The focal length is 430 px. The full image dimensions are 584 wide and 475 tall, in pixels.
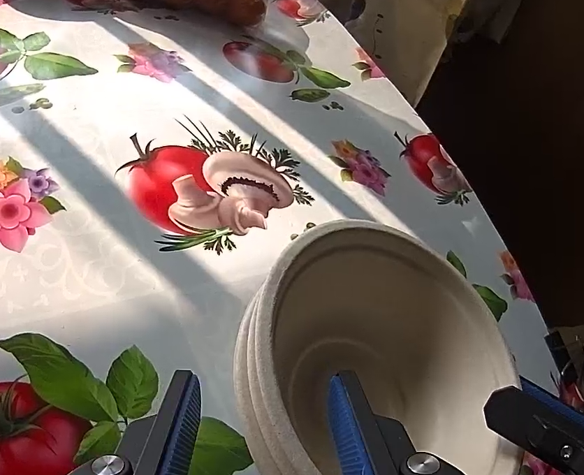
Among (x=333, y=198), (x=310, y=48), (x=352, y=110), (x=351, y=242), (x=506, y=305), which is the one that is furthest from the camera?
(x=310, y=48)

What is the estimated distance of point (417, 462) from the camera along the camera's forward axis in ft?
0.254

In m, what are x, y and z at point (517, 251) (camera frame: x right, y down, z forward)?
(0.544, 0.025, 0.935)

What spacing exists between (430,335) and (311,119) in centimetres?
20.8

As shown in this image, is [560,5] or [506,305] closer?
[506,305]

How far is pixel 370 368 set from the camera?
194 mm

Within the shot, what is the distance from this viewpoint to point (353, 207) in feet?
0.955

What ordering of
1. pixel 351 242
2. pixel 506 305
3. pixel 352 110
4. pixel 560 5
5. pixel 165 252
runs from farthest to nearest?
pixel 560 5, pixel 352 110, pixel 506 305, pixel 165 252, pixel 351 242

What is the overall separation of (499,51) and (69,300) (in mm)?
1051

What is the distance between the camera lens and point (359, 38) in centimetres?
56.6

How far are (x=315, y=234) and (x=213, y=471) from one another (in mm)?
101

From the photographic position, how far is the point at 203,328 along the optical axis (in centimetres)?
18.4

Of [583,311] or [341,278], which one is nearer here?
[341,278]

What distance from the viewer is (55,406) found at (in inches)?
5.23

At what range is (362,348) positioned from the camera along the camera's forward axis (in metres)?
0.195

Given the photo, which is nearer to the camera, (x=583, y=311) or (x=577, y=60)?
(x=577, y=60)

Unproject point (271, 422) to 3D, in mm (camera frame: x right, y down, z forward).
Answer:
(-5, 52, 114)

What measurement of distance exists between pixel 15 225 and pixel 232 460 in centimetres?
14.1

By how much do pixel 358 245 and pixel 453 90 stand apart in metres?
0.963

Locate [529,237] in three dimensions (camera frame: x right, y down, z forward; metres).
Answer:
(0.564, -0.011, 0.907)

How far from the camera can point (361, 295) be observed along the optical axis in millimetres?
190

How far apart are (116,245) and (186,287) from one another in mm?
39

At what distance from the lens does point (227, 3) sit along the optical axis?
378 mm
